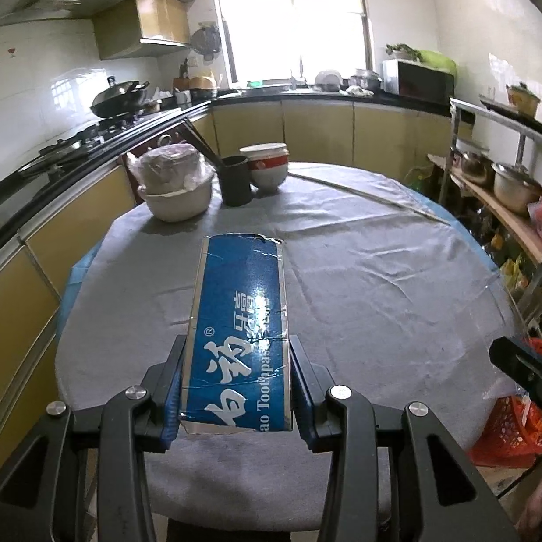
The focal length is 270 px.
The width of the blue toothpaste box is 1.5 inches.
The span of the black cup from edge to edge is 2.9 inches.
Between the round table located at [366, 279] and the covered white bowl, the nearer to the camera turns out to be the round table.
